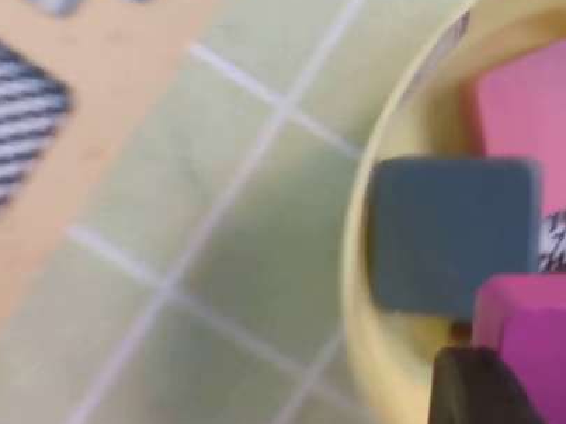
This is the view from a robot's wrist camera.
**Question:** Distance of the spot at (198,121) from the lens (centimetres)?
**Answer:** I'd say 17.3 centimetres.

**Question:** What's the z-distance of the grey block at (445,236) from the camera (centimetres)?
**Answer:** I'd estimate 15.9 centimetres.

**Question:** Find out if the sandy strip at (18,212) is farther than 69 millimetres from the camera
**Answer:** Yes

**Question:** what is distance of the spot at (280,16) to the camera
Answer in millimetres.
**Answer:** 174 millimetres.

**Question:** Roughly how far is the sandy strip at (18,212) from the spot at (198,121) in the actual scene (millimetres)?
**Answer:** They're about 41 millimetres apart.

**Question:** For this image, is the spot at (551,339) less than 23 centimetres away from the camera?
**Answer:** Yes

